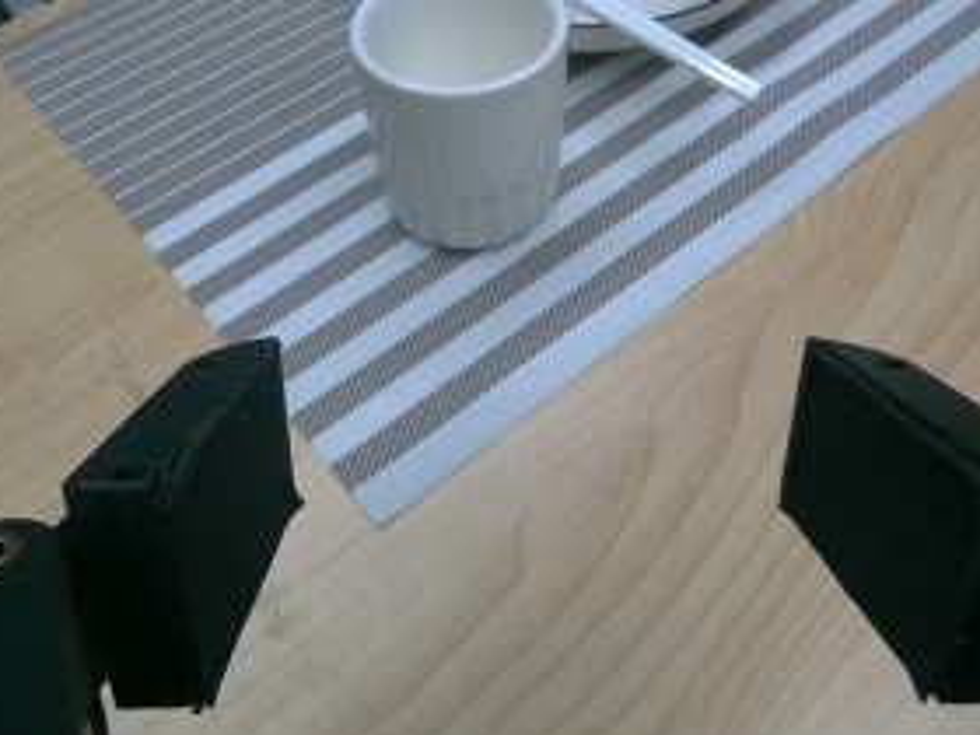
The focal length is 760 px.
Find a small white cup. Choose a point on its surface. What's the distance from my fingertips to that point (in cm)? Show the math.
Where the fingertips would meet: at (527, 387), depth ~ 10.8 cm
Small white cup: at (460, 61), depth ~ 25.9 cm
Ahead = object depth - fingertip depth = 25.9 - 10.8 = 15.1 cm
Right of the fingertips ~ -1.6 cm
Down from the fingertips ~ -11.9 cm
Distance = sqrt(ahead**2 + right**2 + down**2) = sqrt(15.1**2 + (-1.6)**2 + (-11.9)**2) = 19.3 cm
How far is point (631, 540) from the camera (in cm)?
21.2
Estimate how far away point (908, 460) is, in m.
0.084
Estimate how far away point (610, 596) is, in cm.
20.5
